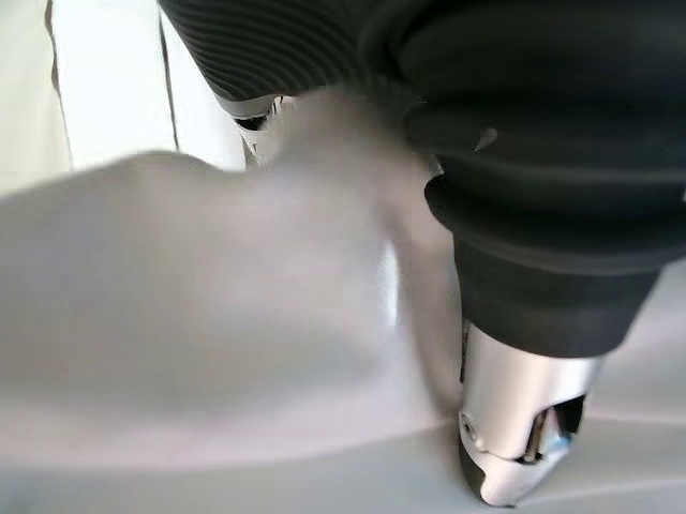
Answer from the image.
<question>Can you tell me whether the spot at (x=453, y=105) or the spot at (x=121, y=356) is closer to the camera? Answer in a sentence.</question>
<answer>Between the spot at (x=453, y=105) and the spot at (x=121, y=356), the one that comes first in depth is the spot at (x=453, y=105).</answer>
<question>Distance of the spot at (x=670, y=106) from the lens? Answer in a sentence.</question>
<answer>From the viewpoint of this photo, the spot at (x=670, y=106) is 3.8 cm away.</answer>
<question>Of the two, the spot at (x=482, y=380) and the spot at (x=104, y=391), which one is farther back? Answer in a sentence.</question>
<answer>Of the two, the spot at (x=482, y=380) and the spot at (x=104, y=391), the farther is the spot at (x=104, y=391).</answer>
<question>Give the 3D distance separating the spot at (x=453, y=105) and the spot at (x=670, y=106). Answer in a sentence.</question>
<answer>The spot at (x=453, y=105) and the spot at (x=670, y=106) sit about 2.5 cm from each other.</answer>
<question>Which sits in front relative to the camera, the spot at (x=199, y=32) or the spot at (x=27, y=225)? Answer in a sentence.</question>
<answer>Between the spot at (x=199, y=32) and the spot at (x=27, y=225), the lens is nearest to the spot at (x=199, y=32).</answer>
